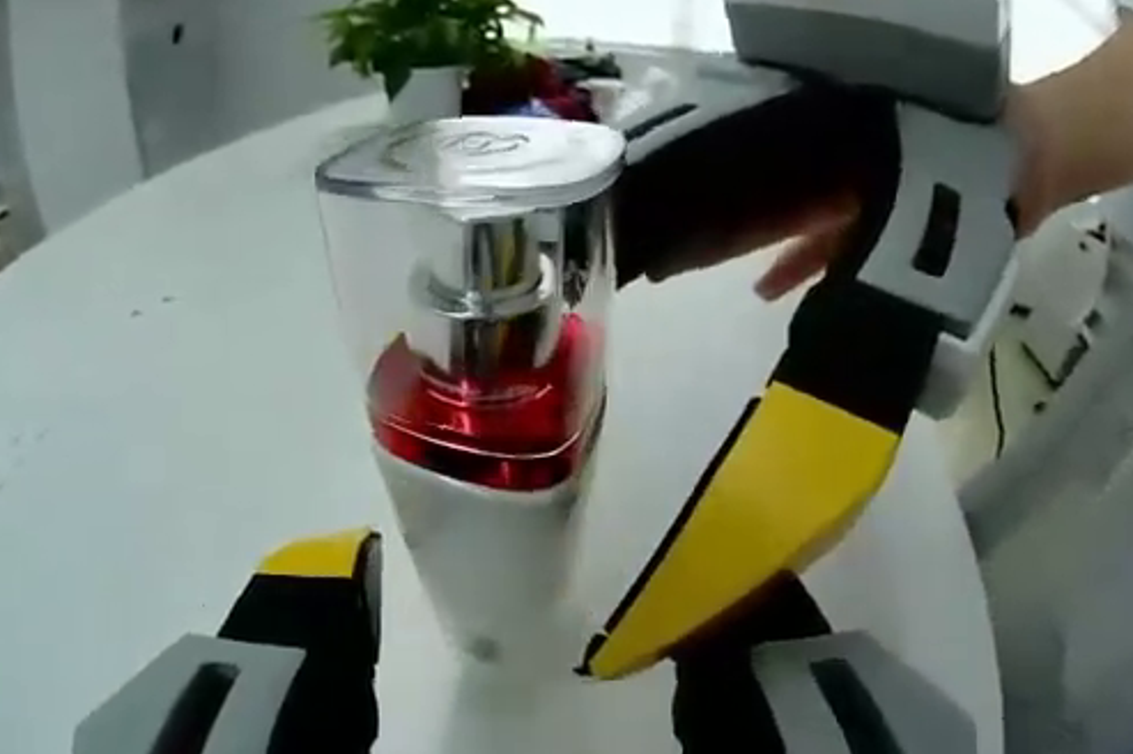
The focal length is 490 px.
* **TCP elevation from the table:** 2.7 in
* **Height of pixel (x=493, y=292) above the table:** 5.9 in
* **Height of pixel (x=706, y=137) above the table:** 6.3 in
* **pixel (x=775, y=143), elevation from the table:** 6.3 in
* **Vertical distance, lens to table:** 7.1 in
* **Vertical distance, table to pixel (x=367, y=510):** 0.0 in
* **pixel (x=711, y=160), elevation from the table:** 6.1 in
